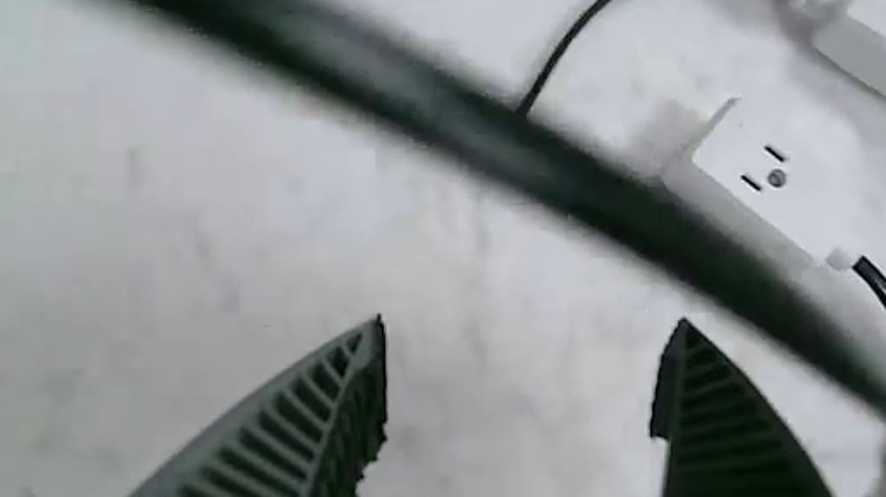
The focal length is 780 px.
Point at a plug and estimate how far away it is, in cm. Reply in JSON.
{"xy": [749, 176], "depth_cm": 21.3}
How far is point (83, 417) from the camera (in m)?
0.188
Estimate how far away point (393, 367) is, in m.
0.195
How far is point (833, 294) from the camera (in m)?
0.208
